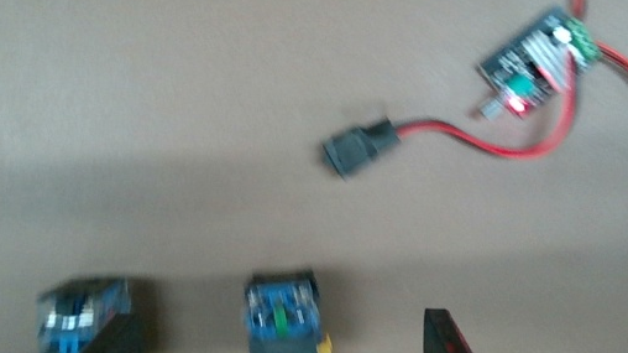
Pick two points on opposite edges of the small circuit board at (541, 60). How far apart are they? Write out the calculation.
True span ≈ 6.3 cm
Opposite edges: (479, 108), (585, 28)
Span in pixels = sqrt((585 - 479)^2 + (108 - 28)^2) = 133 px
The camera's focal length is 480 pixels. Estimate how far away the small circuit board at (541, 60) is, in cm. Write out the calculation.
Depth = focal length * true span / span in pixels = 480 * 6.3 / 133 = 22.7 cm
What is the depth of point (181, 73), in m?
0.250
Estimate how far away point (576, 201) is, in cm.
24.9
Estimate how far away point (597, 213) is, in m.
0.249
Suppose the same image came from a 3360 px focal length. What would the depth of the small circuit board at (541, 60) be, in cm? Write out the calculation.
Depth = focal length * true span / span in pixels = 3360 * 6.3 / 133 = 159.2 cm
